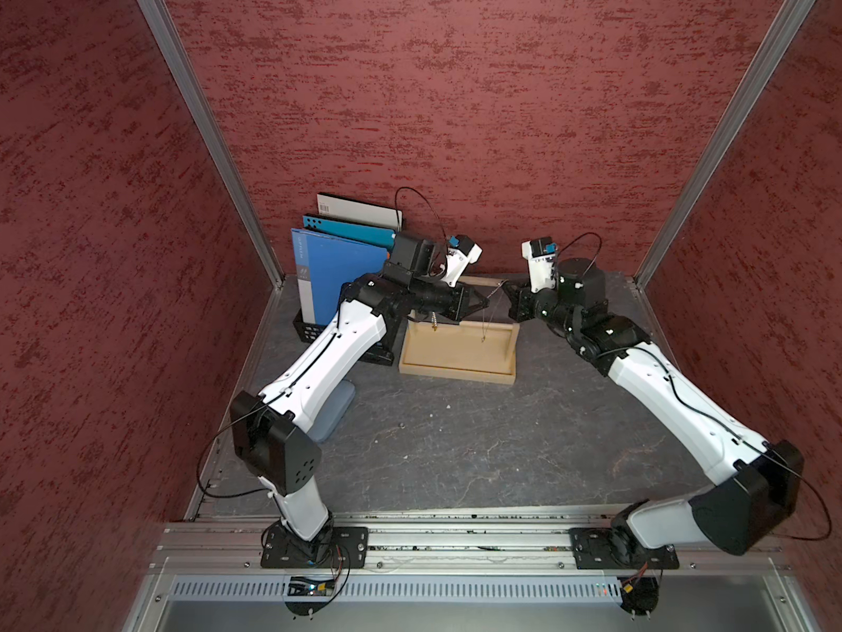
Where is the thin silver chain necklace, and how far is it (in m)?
(484, 326), 0.934 m
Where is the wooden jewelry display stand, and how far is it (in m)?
(484, 352), 1.045 m
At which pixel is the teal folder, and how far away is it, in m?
(383, 237), 0.934 m
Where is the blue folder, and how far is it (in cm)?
(321, 259), 90.1 cm
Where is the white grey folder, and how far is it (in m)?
(343, 209), 1.008 m
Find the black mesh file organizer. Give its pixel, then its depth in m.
(380, 353), 1.025 m
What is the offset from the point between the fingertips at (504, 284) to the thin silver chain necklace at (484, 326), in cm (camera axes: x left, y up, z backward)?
2.2, -9.0, -16.9
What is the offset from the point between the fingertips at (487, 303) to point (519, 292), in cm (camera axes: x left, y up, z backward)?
-4.5, 1.7, 8.2
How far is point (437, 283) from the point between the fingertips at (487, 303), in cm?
12.8
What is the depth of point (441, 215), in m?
1.093
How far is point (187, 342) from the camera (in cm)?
83.4
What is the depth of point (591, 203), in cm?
105.6
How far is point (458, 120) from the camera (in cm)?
87.7
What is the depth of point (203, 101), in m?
0.839
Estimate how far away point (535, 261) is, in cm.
66.7
